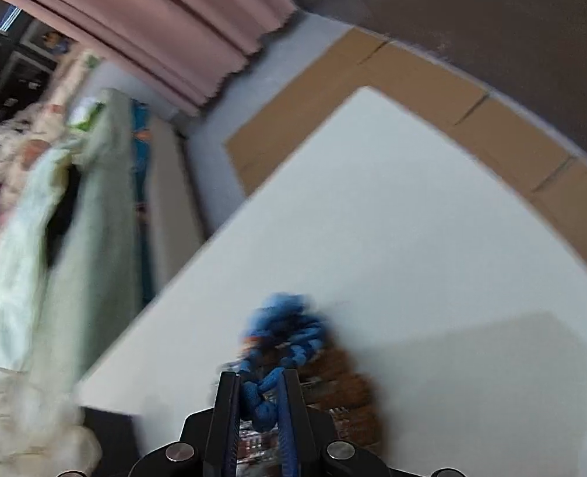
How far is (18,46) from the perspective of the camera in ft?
5.472

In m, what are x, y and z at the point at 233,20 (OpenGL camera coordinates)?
(-0.223, 0.944, -1.315)

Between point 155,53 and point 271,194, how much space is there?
4.482 feet

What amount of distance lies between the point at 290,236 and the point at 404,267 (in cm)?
8.5

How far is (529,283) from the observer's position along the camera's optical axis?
0.128m

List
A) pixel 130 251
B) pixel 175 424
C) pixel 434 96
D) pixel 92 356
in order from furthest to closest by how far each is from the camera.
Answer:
pixel 434 96, pixel 130 251, pixel 92 356, pixel 175 424

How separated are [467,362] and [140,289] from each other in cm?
58.8

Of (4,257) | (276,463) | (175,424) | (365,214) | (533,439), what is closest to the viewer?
(533,439)

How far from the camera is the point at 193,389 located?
230mm

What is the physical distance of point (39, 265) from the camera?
63.8cm

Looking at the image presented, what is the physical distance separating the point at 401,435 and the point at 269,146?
42.12 inches

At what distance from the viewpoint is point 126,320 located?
0.511 m

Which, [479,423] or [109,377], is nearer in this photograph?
[479,423]

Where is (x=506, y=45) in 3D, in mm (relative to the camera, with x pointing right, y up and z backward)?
(400, 372, -510)

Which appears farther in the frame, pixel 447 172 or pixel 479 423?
pixel 447 172

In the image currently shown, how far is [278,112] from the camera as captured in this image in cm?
118.7

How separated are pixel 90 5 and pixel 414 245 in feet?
4.976

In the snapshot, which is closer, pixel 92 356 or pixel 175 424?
pixel 175 424

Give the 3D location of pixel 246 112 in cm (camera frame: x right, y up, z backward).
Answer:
(-17.0, 49.6, -133.4)

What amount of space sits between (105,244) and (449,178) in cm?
60.7

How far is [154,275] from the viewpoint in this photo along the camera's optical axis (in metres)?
0.680

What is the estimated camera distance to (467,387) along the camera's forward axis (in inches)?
5.03

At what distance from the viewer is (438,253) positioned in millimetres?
163
